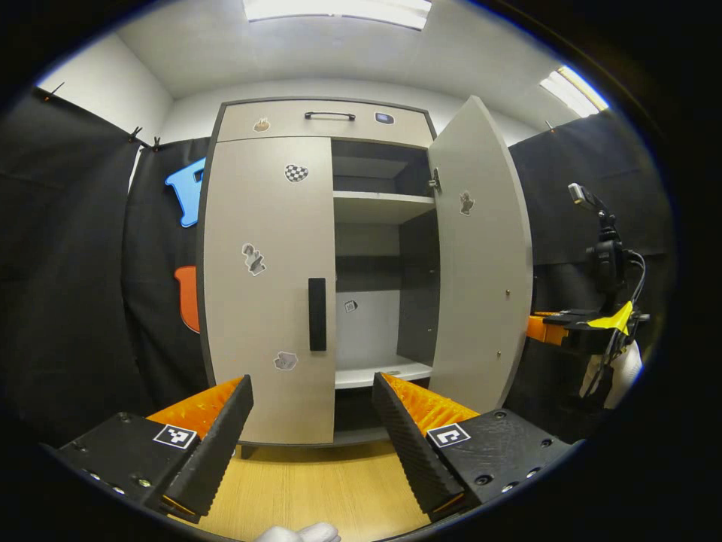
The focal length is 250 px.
the point at (433,318) distance from viewpoint: 574 mm
which farther the point at (286,415) vs the point at (148,332): the point at (148,332)
viewer distance to the point at (315,235): 424 mm
Euclidean distance the point at (148,332) to the point at (433,318): 1036 mm
